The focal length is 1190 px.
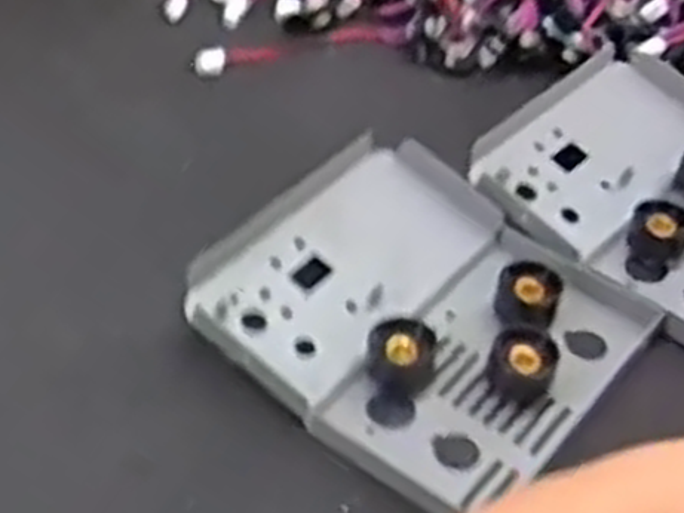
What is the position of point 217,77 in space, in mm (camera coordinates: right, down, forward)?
(-71, -102, 685)

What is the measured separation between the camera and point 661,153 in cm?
65.8

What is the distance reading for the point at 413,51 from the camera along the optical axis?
0.715m

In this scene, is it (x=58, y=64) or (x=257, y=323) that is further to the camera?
(x=58, y=64)

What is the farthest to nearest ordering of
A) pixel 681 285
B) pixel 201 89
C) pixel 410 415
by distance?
1. pixel 201 89
2. pixel 681 285
3. pixel 410 415

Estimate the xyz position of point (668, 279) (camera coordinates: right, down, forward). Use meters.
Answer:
(0.164, 0.012, 0.597)

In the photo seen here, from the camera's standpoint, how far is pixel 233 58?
0.691m

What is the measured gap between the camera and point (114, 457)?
490 mm

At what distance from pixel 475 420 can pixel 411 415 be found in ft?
0.093

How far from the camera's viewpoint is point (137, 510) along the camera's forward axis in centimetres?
47.0

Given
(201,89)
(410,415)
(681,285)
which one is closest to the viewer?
(410,415)

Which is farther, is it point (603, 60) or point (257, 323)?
point (603, 60)

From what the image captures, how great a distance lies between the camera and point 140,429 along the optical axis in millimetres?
503

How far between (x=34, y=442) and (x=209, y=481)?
0.074 m

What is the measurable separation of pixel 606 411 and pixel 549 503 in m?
0.214

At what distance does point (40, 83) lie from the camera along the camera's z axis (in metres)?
0.681

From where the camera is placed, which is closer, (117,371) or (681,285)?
(117,371)

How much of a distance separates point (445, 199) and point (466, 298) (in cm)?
6.0

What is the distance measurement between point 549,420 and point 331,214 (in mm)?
143

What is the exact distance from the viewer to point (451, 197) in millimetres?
604

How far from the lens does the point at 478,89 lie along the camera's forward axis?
710 mm

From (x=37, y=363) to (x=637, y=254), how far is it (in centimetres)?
29.7

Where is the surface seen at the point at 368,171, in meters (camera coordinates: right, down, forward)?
(0.013, -0.043, 0.600)
